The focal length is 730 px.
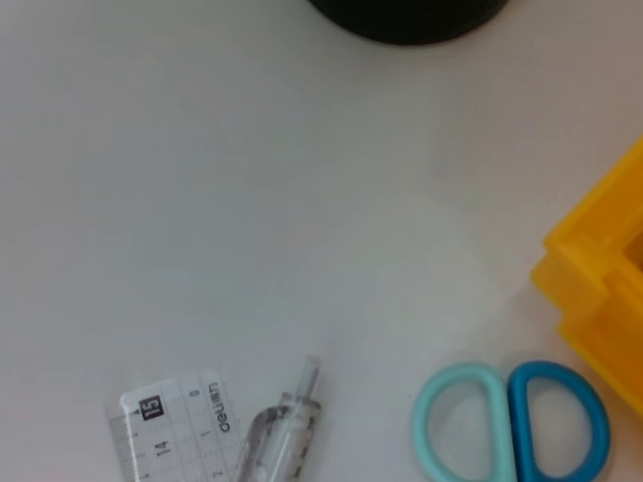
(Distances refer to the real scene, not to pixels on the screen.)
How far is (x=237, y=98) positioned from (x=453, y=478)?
0.130 metres

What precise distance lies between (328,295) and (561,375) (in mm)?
68

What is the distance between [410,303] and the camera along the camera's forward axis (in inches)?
8.20

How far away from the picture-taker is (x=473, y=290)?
210 millimetres

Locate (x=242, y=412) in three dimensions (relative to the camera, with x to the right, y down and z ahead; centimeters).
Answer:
(-2.1, 4.6, 19.6)

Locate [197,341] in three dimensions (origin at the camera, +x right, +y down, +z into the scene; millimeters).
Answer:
(-34, 28, 203)

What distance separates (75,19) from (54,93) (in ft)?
0.090

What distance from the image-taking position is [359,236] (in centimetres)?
21.6

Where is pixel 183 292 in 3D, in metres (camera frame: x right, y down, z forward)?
(-0.039, 0.015, 0.208)

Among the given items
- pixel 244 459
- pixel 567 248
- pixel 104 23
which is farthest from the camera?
pixel 104 23

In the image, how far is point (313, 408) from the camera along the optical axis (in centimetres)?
19.7

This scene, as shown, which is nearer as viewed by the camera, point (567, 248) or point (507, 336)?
point (567, 248)

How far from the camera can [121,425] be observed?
19.4cm

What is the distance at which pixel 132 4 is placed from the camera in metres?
0.243

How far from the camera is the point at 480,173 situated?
22.4 cm

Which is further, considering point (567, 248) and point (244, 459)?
point (244, 459)

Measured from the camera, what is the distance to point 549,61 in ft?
0.782

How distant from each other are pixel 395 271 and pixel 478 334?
2.9 centimetres

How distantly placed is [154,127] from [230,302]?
6.1 centimetres

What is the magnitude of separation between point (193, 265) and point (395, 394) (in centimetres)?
6.8

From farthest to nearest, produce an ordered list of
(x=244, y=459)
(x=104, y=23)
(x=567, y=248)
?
(x=104, y=23) > (x=244, y=459) > (x=567, y=248)

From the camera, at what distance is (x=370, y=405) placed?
7.78 inches
